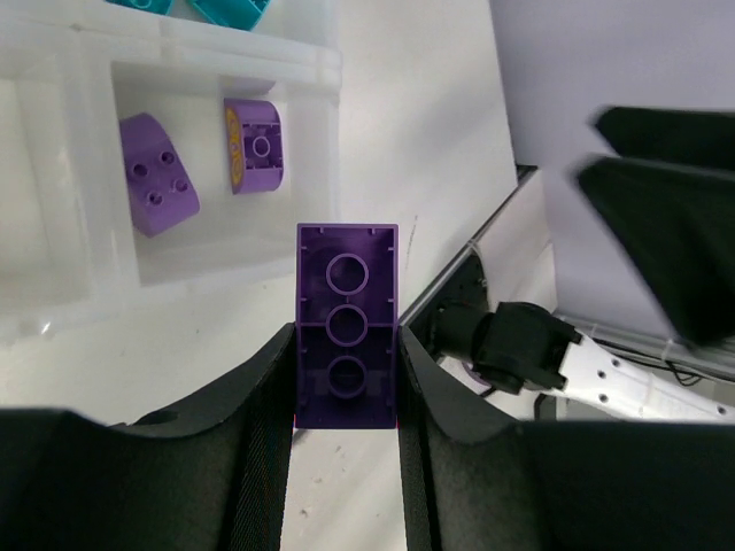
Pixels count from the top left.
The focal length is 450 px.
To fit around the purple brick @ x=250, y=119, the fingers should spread 0.036 meters.
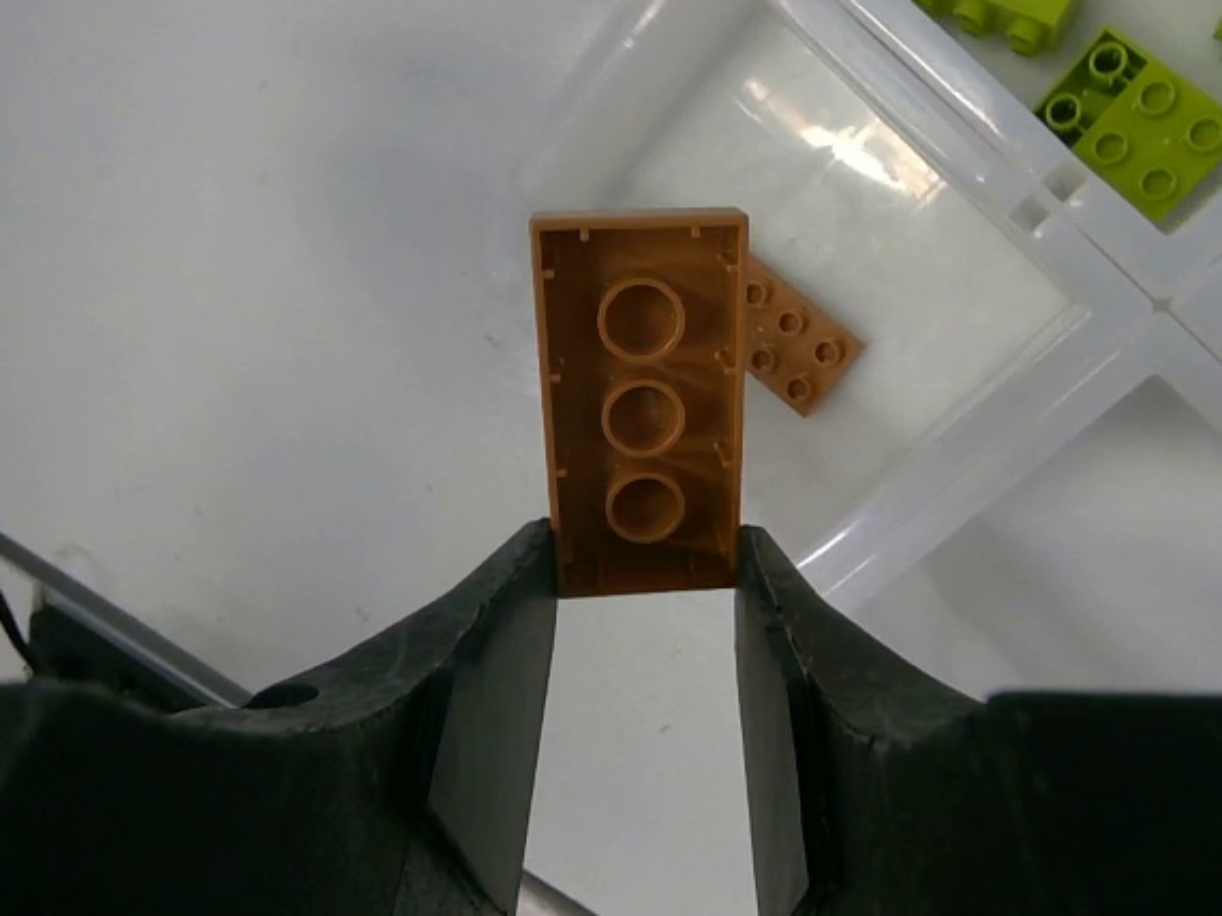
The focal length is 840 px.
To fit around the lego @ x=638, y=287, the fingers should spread 0.030 meters.
